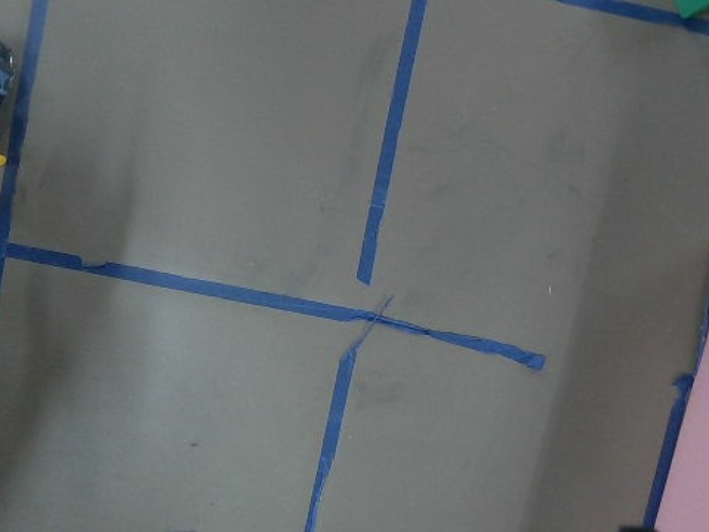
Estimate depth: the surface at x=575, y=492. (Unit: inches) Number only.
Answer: 18.8
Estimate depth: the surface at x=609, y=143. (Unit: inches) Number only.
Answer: 18.6
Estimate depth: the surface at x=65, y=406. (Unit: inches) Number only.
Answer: 18.2
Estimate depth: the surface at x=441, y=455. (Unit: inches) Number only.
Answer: 18.6
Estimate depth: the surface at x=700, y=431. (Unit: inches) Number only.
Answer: 17.9
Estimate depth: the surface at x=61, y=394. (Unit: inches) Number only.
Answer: 18.1
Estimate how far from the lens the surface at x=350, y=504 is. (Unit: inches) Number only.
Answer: 18.5
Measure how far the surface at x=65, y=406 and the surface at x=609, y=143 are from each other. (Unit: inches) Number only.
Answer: 16.1
